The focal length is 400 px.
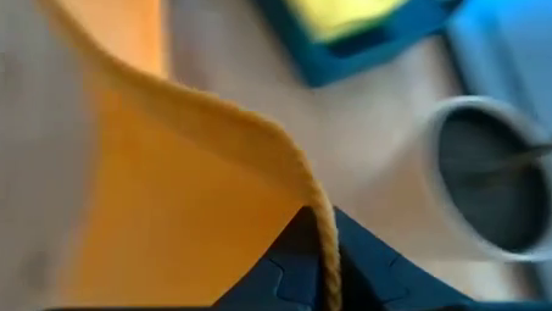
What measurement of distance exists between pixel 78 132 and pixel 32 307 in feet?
0.495

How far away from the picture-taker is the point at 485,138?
356 millimetres

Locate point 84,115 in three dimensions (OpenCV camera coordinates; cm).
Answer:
(-17.9, -3.8, 37.2)

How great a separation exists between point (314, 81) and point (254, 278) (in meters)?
0.400

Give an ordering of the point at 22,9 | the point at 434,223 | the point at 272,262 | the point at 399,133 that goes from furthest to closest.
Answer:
the point at 399,133
the point at 22,9
the point at 434,223
the point at 272,262

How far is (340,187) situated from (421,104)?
17.6cm

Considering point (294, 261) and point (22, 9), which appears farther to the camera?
point (22, 9)

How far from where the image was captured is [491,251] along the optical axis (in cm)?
27.6

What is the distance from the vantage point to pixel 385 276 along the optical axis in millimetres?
66

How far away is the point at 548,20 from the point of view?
187.6cm

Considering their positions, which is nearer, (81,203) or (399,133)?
(81,203)

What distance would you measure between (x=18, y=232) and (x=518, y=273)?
0.500m

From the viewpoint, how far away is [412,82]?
51.5 cm

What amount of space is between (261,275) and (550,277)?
0.515m

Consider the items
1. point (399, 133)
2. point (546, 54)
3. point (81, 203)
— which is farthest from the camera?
point (546, 54)

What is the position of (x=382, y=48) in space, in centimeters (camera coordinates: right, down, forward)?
(12.6, -12.7, 46.6)

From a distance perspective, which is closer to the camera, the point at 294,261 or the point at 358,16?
the point at 294,261

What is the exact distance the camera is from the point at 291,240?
0.083m

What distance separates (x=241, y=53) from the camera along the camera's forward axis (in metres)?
0.455

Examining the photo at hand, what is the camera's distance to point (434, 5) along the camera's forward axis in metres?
0.531

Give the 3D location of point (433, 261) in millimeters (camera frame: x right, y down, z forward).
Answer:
(166, 112, 414)

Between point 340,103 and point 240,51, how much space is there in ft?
0.427

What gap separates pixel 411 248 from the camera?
41.3cm
